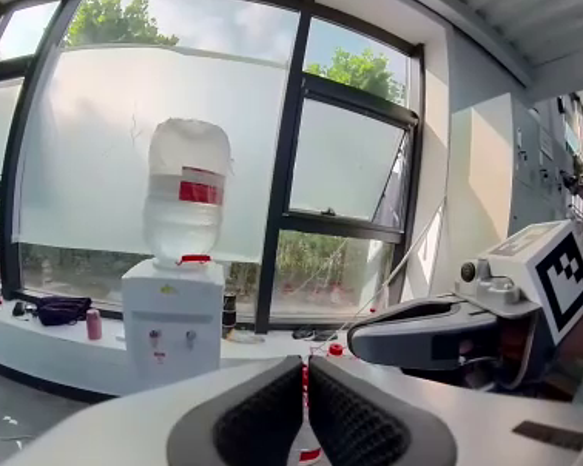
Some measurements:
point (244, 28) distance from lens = 1200 millimeters
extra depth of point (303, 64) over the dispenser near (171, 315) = 604 millimeters
